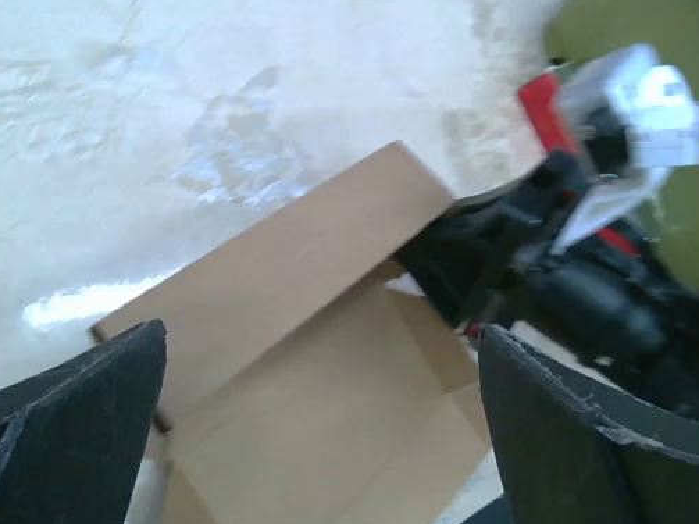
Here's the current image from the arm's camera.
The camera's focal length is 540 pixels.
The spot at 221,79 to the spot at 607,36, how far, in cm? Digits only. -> 35.5
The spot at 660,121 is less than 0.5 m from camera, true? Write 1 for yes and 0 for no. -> 1
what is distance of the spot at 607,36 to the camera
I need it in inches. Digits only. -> 19.0
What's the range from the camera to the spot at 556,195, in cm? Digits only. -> 23.8
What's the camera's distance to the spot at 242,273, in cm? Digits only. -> 23.3
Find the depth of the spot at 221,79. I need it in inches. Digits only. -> 13.8
